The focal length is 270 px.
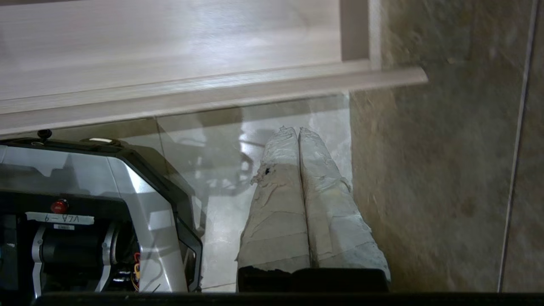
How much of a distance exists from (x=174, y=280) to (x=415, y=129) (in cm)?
58.3

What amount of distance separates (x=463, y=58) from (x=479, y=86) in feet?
0.158

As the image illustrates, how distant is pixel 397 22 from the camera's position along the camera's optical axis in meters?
0.512

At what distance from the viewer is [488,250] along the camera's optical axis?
387 millimetres

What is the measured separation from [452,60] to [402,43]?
133 mm

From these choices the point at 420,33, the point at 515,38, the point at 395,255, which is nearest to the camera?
the point at 515,38

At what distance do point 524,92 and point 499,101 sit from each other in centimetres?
3.2

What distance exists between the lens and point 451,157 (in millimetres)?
431

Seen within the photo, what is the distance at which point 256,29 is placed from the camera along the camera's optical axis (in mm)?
494

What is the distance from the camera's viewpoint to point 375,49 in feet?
1.350

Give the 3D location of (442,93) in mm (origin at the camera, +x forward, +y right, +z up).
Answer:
(429, 266, 94)

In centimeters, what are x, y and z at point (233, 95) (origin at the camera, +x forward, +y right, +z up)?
(36.8, -5.3, 7.7)

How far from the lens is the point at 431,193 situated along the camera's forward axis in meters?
0.494

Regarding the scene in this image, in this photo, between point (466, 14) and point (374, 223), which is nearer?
point (466, 14)

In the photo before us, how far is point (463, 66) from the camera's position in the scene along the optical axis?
381 millimetres

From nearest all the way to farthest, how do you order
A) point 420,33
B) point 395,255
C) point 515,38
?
point 515,38 < point 420,33 < point 395,255

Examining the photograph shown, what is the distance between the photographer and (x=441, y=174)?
1.509 feet

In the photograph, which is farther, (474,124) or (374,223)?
(374,223)

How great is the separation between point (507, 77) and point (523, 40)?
4.2 cm

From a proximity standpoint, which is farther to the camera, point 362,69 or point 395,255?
point 395,255

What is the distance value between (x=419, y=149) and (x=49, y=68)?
0.728 m

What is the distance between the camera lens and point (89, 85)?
543mm

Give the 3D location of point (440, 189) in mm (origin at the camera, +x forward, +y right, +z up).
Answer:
(469, 287, -63)
